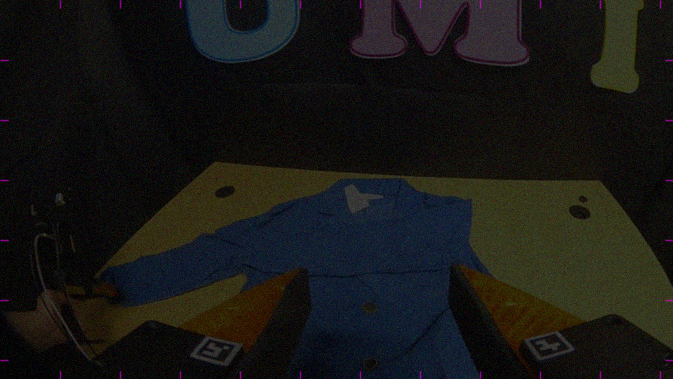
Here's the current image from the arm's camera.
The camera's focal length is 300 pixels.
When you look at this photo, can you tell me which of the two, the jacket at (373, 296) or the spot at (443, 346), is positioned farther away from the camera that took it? jacket at (373, 296)
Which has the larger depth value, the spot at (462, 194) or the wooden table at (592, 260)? spot at (462, 194)
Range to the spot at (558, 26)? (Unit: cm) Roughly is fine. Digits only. 34
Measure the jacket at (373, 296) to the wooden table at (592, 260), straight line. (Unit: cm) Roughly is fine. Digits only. 40
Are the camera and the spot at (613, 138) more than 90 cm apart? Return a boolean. false
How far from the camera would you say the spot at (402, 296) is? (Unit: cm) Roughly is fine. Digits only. 38
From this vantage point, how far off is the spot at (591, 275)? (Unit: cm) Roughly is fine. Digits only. 33
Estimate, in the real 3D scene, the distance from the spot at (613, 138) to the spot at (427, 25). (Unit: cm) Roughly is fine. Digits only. 56
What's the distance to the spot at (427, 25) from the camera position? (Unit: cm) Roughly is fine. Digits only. 43
